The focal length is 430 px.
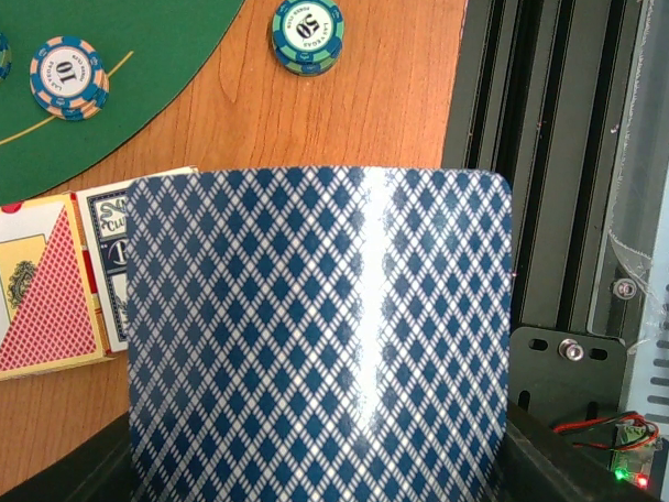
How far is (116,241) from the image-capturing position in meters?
0.23

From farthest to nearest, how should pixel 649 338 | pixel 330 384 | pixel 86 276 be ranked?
pixel 649 338 → pixel 86 276 → pixel 330 384

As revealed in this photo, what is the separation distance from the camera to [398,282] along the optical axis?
0.212 ft

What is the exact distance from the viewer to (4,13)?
245 millimetres

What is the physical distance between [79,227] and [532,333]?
0.26 meters

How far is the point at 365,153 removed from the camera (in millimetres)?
251

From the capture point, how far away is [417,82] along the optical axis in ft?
0.83

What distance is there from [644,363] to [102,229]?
12.55 inches

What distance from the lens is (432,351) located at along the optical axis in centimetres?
6.6

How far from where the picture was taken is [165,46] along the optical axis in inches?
9.72

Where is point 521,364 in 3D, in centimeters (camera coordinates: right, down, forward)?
(10.6, 6.5, 24.6)

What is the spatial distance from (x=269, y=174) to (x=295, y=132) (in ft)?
0.65

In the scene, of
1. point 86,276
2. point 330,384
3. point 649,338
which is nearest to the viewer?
point 330,384

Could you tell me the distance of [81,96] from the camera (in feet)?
0.77

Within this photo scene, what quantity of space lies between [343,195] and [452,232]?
0.065ft

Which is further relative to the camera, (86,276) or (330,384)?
(86,276)

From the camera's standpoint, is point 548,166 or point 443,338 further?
point 548,166

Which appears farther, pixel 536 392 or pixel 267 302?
pixel 536 392

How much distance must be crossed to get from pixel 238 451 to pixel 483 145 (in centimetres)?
23.9

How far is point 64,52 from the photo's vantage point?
0.771 feet

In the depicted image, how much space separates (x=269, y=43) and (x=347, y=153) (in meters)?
0.08

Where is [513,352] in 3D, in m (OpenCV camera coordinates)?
(0.102, 0.058, 0.246)

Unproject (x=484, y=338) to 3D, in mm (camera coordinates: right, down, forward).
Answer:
(25, 15, 72)
